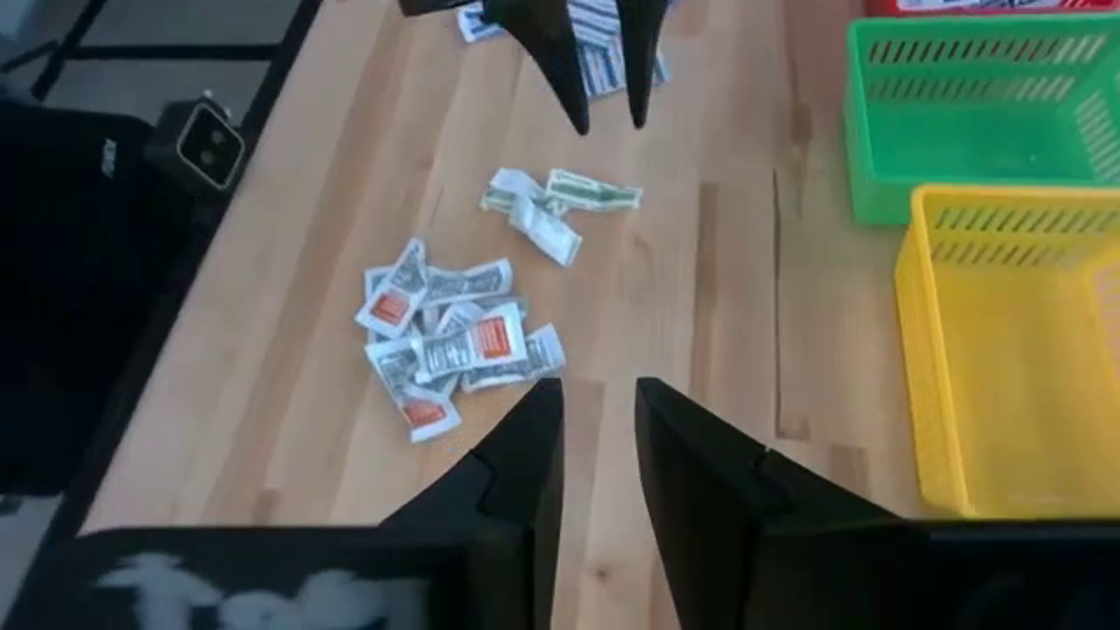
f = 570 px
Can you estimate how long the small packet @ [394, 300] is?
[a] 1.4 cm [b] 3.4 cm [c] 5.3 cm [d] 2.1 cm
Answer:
[c]
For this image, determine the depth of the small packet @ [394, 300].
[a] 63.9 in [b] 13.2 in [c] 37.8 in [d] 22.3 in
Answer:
[b]
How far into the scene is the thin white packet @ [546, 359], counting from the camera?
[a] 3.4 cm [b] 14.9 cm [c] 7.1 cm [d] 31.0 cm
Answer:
[d]
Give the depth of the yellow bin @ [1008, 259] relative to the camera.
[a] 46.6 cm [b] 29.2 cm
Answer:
[b]
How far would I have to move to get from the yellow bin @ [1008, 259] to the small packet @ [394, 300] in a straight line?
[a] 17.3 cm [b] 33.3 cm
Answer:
[b]
